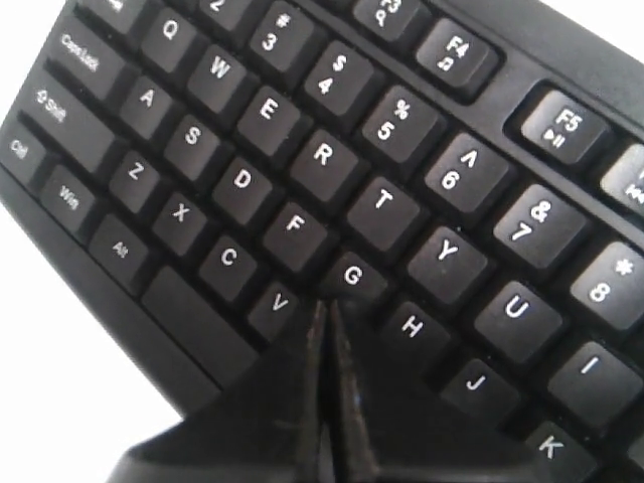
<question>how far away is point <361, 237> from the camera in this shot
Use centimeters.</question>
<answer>That's 12.1 cm.</answer>
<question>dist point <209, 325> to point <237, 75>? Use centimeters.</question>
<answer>Roughly 6.8 cm.</answer>
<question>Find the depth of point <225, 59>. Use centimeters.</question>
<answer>It's 13.3 cm away.</answer>
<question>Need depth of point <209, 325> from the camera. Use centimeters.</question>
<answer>13.8 cm.</answer>
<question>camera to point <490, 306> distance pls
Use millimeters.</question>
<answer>It's roughly 111 mm from the lens.</answer>
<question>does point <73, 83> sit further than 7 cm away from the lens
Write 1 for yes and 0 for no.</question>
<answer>1</answer>
